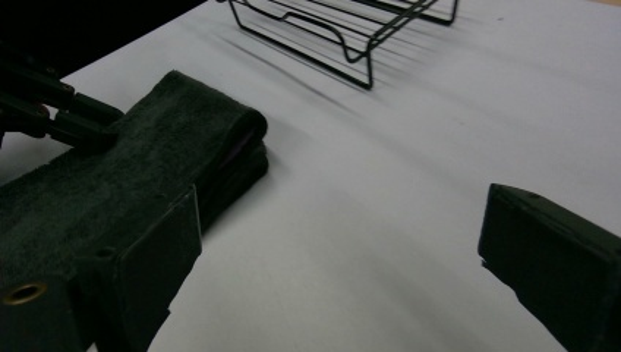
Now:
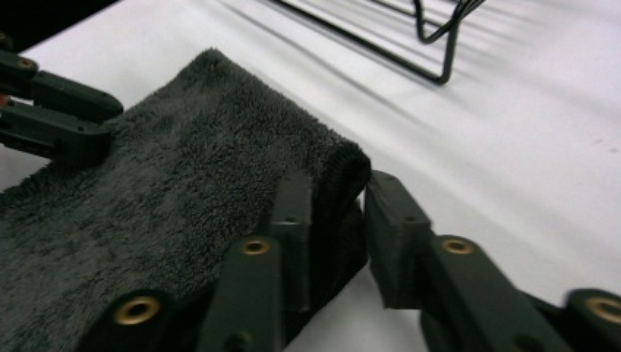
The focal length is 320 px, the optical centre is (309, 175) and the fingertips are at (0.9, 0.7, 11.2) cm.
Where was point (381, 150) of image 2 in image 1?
[328, 129]
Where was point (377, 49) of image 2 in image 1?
[328, 67]
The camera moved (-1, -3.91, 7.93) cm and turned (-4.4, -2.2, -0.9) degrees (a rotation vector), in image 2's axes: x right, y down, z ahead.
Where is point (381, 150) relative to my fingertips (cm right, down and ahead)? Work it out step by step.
In image 1: (328, 129)
Lens distortion: small
Without the rotation = (328, 129) rotated by (4.4, 2.2, 0.9) degrees = (342, 104)
Disparity in y = 104 - 150 = -46 px
Pixels from centre = 104 - 175 = -71 px
Depth = (focal length * move down - pixels from centre * move ahead) / disparity = (320 * (-3.91) - (-71) * 7.93) / (-46) = (-1251.2 - (-563.03)) / (-46) = -688.17 / (-46) = 15.0 cm
Right of the camera = (x - centre x) * depth / focal length = (381 - 309) * 15.0 / 320 = 3.4 cm
Down from the camera = (y - centre y) * depth / focal length = (150 - 175) * 15.0 / 320 = -1.2 cm
Offset = (right, down, depth) - fingertips = (3.4, -1.2, 15.0) - (0.9, 0.7, 11.2) = (2.5, -1.9, 3.8) cm
If I closed now, would that point be between the fingertips? no
